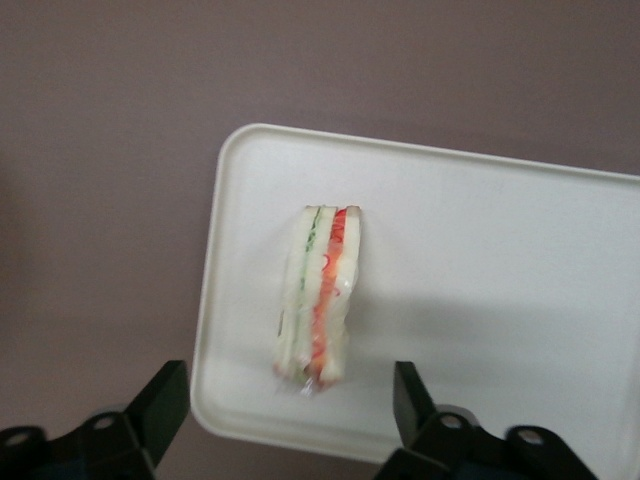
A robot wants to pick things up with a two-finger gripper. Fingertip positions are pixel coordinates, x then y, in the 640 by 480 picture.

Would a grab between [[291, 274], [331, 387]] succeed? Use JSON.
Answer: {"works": false, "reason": "slips"}

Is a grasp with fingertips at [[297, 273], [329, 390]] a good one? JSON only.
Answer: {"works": false, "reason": "slips"}

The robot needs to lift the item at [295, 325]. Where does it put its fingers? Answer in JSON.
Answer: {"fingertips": [[262, 325], [363, 326]]}

